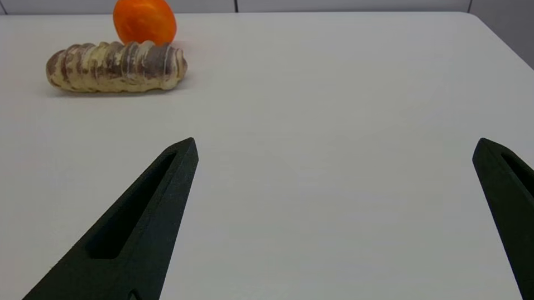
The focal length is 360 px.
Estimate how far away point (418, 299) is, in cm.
23.8
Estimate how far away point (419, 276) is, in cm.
25.1
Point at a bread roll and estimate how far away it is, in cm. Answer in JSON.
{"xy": [116, 67], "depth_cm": 40.7}
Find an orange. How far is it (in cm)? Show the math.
Pixel: (144, 16)
Edge pixels: (112, 18), (174, 18)
Size in pixels = 174 - 112 = 62 px
True size ~ 7.6 cm
Depth = focal length * true size / size in pixels = 360 * 7.6 / 62 = 44.1 cm
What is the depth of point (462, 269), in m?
0.25
